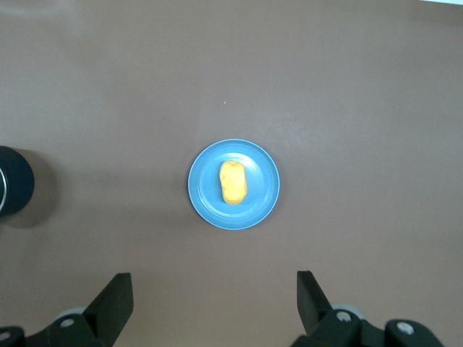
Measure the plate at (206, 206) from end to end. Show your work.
Real size: about 19.9 cm
Endpoints: (187, 184), (279, 184)
Size in the image = 279 - 187 = 92 px
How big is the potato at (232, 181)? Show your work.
Real size: about 8.9 cm
Endpoints: (230, 161), (236, 203)
Size in the image = sqrt((236 - 230)^2 + (203 - 161)^2) = 42 px
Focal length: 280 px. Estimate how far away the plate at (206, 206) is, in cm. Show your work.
Distance from the camera = focal length * real size / size in the image = 280 * 19.9 / 92 = 60.6 cm
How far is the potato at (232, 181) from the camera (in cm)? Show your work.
Distance from the camera = focal length * real size / size in the image = 280 * 8.9 / 42 = 59.3 cm
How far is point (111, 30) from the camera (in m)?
0.59
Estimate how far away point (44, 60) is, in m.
0.60
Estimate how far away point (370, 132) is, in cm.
61.9
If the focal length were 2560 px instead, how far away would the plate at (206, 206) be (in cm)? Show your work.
Distance from the camera = focal length * real size / size in the image = 2560 * 19.9 / 92 = 553.7 cm
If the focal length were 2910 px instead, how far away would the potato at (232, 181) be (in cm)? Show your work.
Distance from the camera = focal length * real size / size in the image = 2910 * 8.9 / 42 = 616.6 cm
